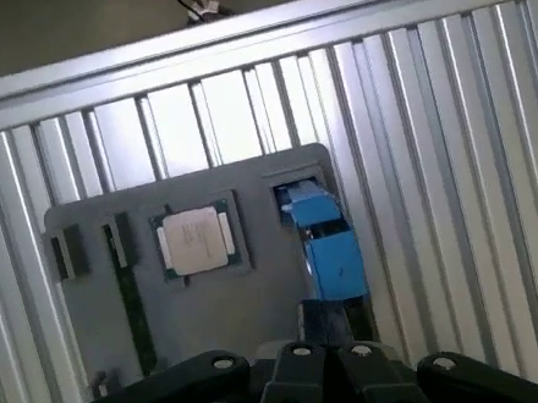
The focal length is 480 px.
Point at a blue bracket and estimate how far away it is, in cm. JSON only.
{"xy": [335, 264], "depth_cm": 18.4}
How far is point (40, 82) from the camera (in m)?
0.335
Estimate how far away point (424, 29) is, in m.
0.341
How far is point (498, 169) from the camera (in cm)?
34.5
